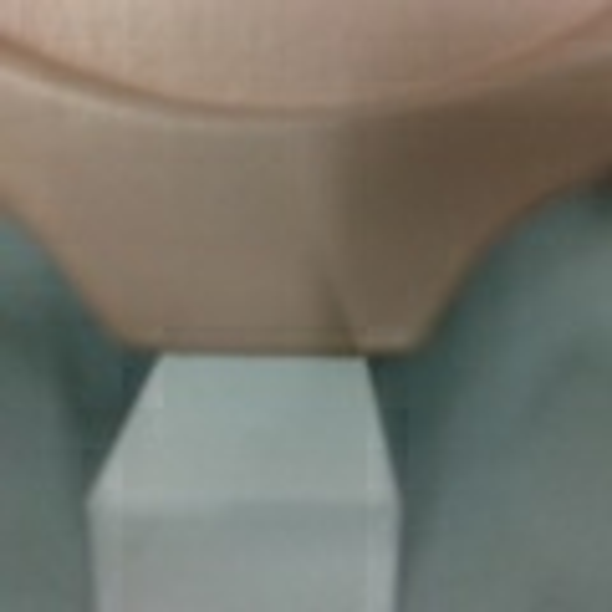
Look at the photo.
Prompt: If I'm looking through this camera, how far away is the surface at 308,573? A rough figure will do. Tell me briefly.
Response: About 49mm from the camera.

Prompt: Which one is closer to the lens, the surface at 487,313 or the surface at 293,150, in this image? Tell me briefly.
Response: Closer: the surface at 293,150

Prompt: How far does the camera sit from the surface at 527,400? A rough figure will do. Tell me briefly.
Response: About 92mm.

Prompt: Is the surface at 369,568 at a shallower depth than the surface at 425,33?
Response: yes

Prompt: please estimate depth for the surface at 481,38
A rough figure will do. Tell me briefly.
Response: Estimated at 73mm.

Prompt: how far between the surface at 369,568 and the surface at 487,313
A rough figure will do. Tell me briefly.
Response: Close to 46mm.

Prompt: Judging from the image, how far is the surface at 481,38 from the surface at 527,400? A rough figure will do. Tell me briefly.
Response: ~41mm

